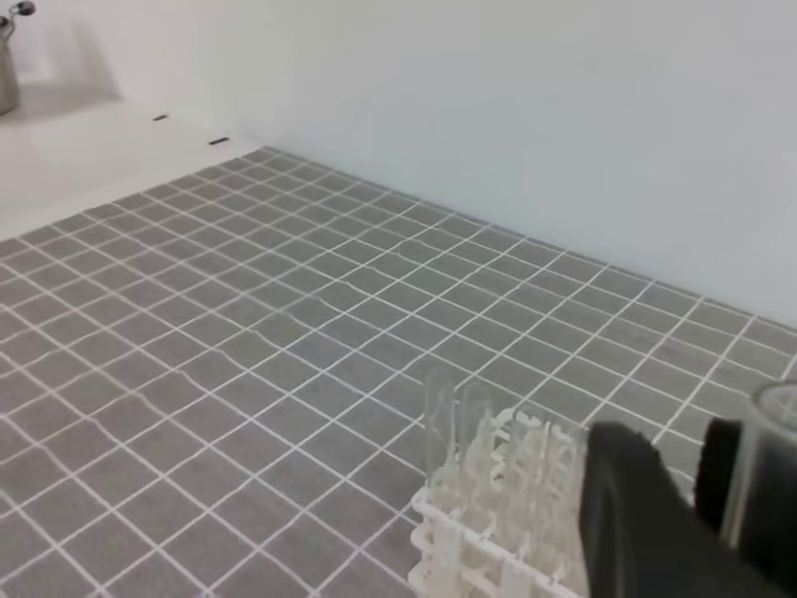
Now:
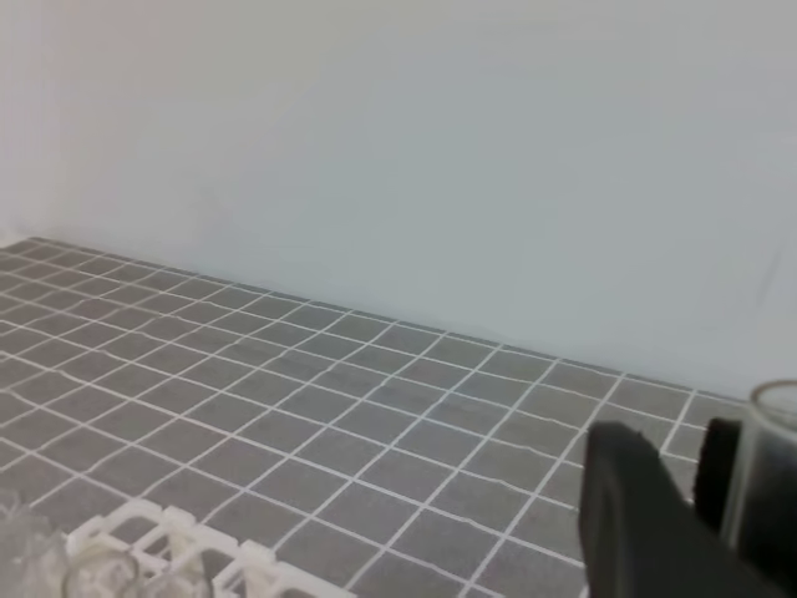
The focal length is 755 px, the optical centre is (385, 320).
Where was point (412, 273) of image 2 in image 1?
[627, 225]
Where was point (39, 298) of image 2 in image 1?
[297, 211]
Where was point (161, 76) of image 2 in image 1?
[420, 28]
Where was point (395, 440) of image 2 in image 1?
[630, 371]
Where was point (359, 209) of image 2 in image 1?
[588, 166]
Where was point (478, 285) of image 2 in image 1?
[688, 243]
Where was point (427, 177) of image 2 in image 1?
[661, 149]
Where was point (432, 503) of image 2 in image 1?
[670, 425]
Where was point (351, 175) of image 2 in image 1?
[588, 137]
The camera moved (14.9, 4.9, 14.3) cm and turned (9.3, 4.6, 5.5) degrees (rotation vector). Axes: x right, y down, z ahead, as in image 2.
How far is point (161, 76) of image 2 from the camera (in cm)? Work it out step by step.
Same point in image 1: (420, 28)
Lens distortion: small
With the camera's turn undone = (420, 28) rotated by (-9.3, -4.6, -5.5) degrees = (338, 162)
Parallax in x = 338 - 161 = 177 px
Pixels from centre = 338 - 385 = -47 px
Depth = (focal length * move right - pixels from centre * move ahead) / parallax = (755 * 14.9 - (-47) * 14.3) / 177 = (11249.5 - (-672.1)) / 177 = 11921.6 / 177 = 67.4 cm
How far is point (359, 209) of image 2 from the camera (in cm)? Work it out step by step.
Same point in image 1: (588, 166)
Lens distortion: small
With the camera's turn undone = (588, 166) rotated by (-9.3, -4.6, -5.5) degrees = (511, 277)
Parallax in x = 511 - 359 = 152 px
Pixels from centre = 511 - 385 = 126 px
Depth = (focal length * move right - pixels from centre * move ahead) / parallax = (755 * 14.9 - 126 * 14.3) / 152 = (11249.5 - 1801.8) / 152 = 9447.7 / 152 = 62.2 cm
